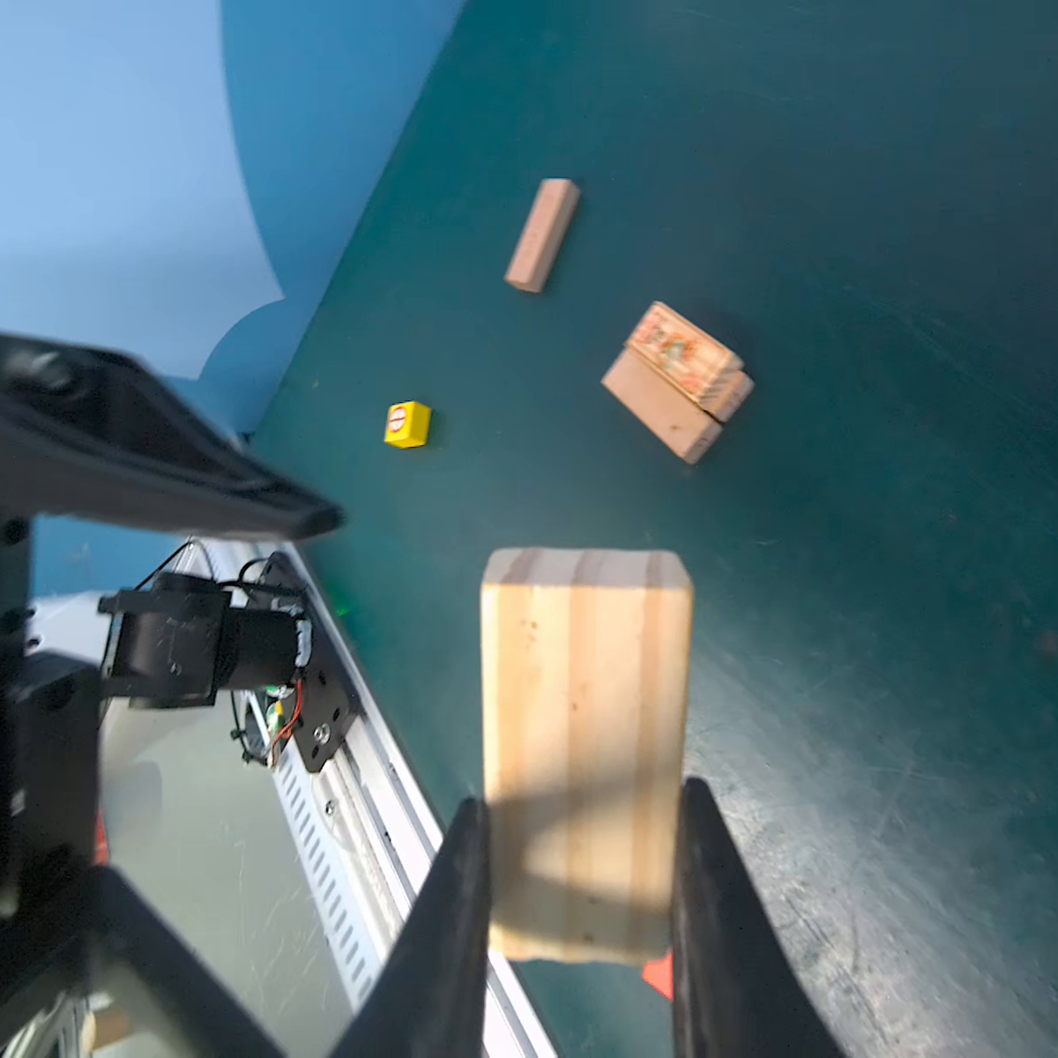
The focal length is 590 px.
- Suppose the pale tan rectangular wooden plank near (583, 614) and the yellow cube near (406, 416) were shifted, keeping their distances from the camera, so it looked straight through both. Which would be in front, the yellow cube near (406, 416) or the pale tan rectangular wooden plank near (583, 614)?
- the pale tan rectangular wooden plank
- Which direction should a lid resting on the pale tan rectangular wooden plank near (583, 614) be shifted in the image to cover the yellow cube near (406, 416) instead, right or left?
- left
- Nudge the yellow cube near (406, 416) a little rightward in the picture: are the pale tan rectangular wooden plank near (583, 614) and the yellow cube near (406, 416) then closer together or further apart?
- closer together
